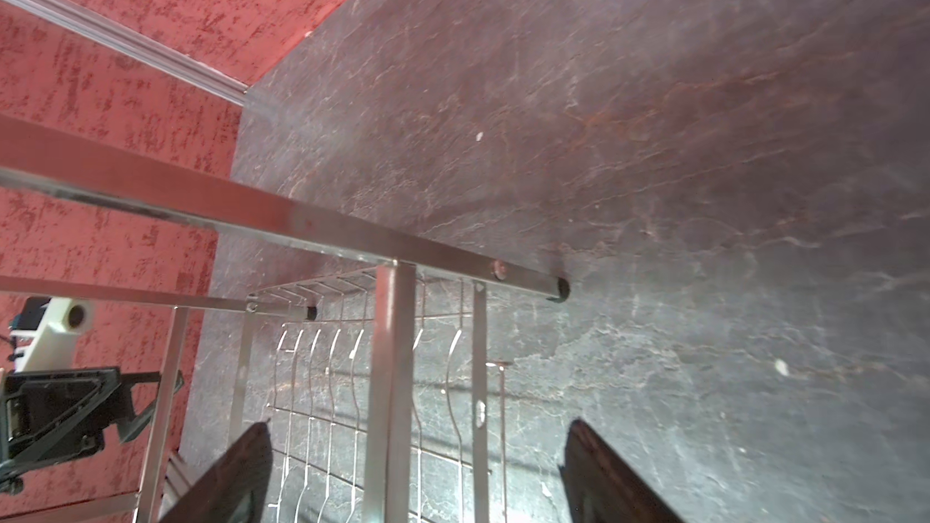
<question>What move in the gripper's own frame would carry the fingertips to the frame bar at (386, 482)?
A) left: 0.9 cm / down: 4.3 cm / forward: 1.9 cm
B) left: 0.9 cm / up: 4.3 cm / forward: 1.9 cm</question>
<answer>A</answer>
